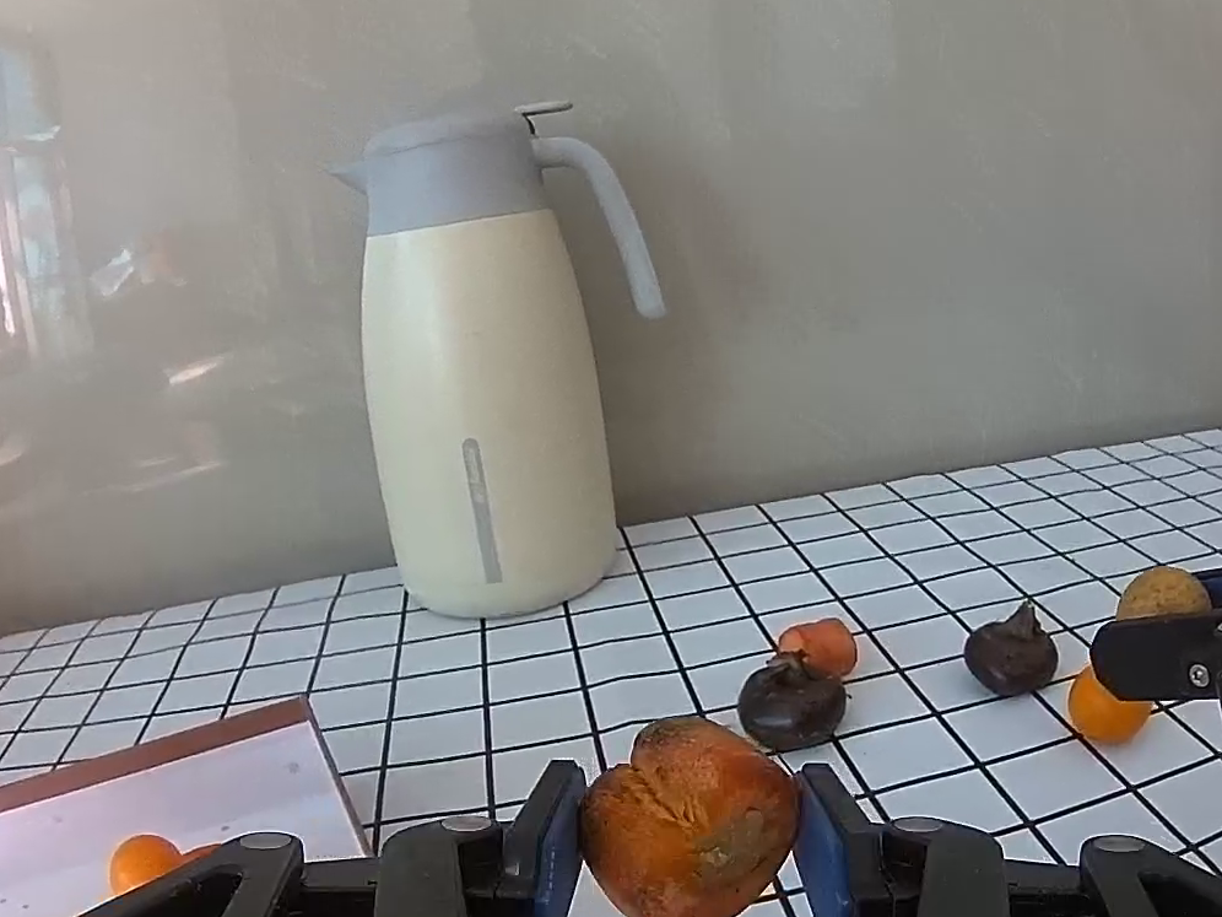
Q: Should I advise someone starting from the brown-orange fruit at (688, 828) to search to the right in the image for the cream thermos jug?
A: no
Q: To push the cream thermos jug toward the brown-orange fruit at (688, 828), should I put my hand on the right or left side of the cream thermos jug, as seen from the camera?
A: left
Q: If a photographer sorted just the small speckled fruit at (1166, 588) and the brown-orange fruit at (688, 828) into near and far layers, would the small speckled fruit at (1166, 588) go in the background or the foreground?
A: the background
Q: Judging sizes from this photo as if everything were the same distance away, would you underestimate or overestimate the size of the brown-orange fruit at (688, 828) relative to the cream thermos jug?
A: overestimate
Q: If the small speckled fruit at (1166, 588) were knocked straight sideways toward the farther of the photo's left and right edges, which edge would it head for, right or left?
A: left
Q: Moving straight at a fixed speed, which of the small speckled fruit at (1166, 588) or the cream thermos jug would take the camera more seconds to touch?
A: the cream thermos jug
